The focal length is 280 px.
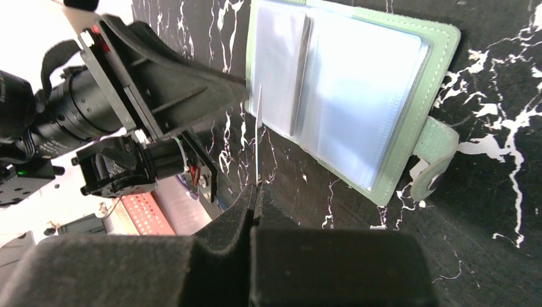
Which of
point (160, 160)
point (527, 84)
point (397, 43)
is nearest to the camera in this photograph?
point (527, 84)

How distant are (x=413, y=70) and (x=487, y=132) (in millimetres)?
43

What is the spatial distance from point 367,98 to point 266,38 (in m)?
0.093

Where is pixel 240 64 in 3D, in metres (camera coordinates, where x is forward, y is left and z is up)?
(0.270, 0.031, 0.090)

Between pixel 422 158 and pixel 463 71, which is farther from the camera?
pixel 422 158

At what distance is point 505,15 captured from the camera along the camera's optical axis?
107mm

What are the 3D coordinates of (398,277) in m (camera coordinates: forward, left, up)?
(0.030, -0.014, -0.013)

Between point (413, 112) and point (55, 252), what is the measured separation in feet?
0.487

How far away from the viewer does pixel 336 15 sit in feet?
0.524

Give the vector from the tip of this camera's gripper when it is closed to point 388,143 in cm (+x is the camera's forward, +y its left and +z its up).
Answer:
(0.3, -7.2, 2.5)

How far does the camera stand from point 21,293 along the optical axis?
2.9 cm

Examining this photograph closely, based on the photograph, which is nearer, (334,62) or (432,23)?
(432,23)

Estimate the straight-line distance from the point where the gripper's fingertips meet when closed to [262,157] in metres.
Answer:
0.134

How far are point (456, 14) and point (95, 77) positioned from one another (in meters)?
0.231

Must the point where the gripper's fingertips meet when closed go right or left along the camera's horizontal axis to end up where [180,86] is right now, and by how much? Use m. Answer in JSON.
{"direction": "left", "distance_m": 0.065}

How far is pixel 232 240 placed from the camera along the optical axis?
0.238 feet

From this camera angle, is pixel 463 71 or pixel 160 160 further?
pixel 160 160

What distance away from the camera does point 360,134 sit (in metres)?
0.164

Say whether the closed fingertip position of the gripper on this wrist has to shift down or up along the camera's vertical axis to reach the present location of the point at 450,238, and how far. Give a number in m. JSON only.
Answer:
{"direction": "down", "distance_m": 0.027}

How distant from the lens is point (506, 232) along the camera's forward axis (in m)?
0.126

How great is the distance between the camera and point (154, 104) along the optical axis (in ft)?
0.731

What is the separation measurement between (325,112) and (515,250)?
119mm

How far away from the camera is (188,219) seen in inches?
23.48

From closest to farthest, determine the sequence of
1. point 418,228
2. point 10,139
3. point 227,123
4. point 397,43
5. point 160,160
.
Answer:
1. point 397,43
2. point 418,228
3. point 10,139
4. point 227,123
5. point 160,160

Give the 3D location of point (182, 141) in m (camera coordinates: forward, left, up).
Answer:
(0.448, 0.144, 0.025)

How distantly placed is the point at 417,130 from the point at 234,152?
22.3 centimetres

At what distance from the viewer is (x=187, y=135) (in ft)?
1.498
